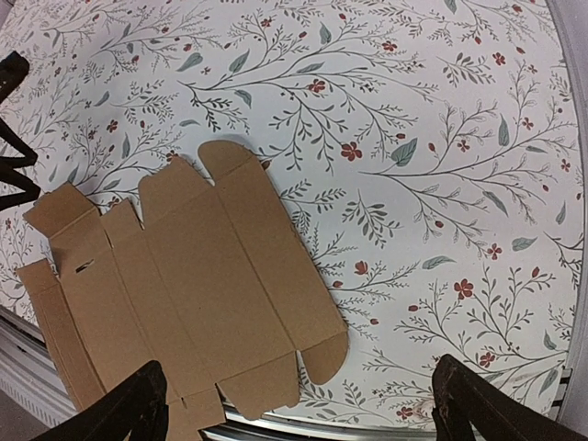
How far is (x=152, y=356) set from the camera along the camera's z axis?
28.3 centimetres

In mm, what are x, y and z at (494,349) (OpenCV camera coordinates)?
(190, 125, 239)

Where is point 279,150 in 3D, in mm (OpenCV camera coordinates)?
(-15, -64, 287)

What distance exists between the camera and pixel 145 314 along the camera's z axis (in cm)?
28.9

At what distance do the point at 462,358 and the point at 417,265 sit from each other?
0.338ft

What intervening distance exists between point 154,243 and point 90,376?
0.18 metres

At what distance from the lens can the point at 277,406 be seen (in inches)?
10.00

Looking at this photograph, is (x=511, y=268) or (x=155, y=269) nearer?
(x=511, y=268)

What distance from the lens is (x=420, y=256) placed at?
26.0 cm

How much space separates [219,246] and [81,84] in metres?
0.32

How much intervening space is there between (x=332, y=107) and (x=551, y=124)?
24.4 cm

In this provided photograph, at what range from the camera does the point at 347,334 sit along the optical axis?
10.24 inches

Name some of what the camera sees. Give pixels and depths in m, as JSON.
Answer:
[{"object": "sheet", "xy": [202, 276], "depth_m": 0.285}]

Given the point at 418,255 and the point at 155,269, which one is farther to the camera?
the point at 155,269

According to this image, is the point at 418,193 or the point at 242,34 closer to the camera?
the point at 418,193

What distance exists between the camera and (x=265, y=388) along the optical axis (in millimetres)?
262

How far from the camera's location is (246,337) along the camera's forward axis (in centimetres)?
27.3

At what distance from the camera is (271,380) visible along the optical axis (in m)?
0.26
